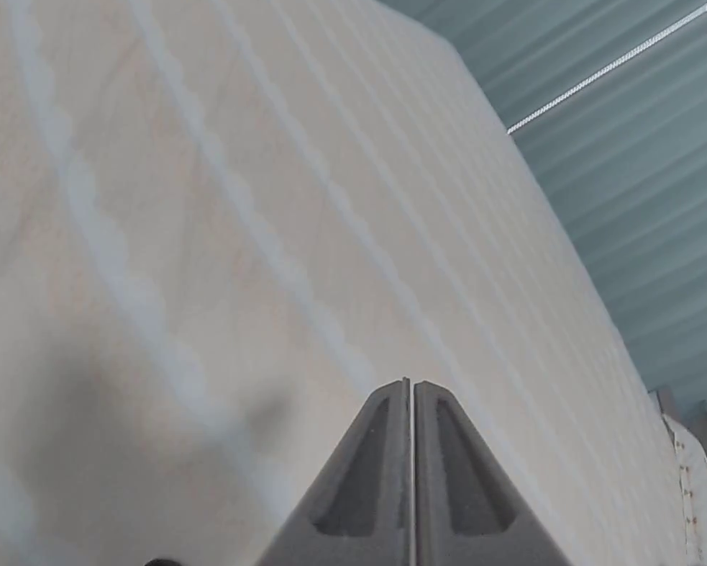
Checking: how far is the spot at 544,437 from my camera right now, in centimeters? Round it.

Approximately 33 cm.

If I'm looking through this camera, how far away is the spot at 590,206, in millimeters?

Approximately 1161 mm.

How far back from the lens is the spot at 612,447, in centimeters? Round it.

Approximately 49 cm.

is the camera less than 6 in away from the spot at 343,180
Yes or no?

No.

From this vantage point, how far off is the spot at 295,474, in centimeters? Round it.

Approximately 15 cm.

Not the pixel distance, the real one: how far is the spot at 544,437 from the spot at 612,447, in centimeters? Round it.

Approximately 28 cm.

